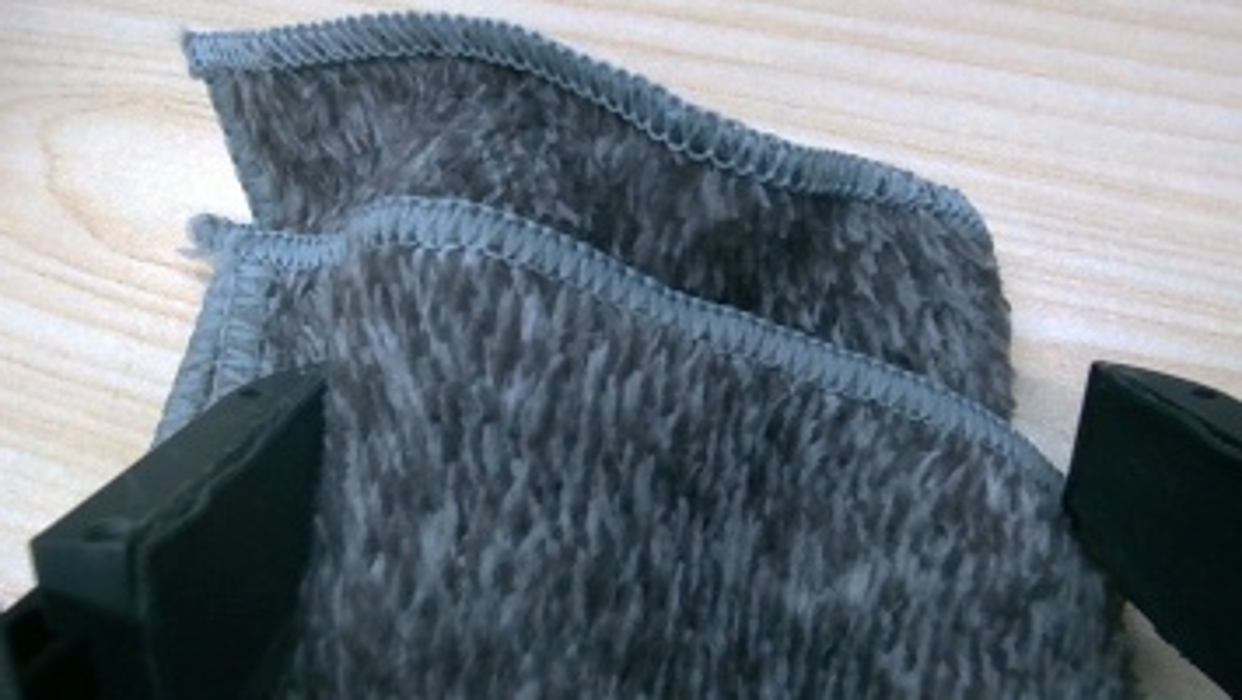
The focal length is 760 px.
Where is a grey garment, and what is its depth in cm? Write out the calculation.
Position in the image: (386, 103)
Opposite edges: (206, 79), (998, 283)
Size in pixels = √((998 − 206)² + (283 − 79)²) = 818 px
Actual size ≈ 9.9 cm
Depth = focal length × actual size / size in pixels = 760 × 9.9 / 818 = 9.2 cm
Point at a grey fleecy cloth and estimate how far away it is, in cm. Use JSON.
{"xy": [694, 540], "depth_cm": 6.6}
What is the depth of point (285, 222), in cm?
9.8
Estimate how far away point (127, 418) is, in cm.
11.0
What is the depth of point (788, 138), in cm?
12.8
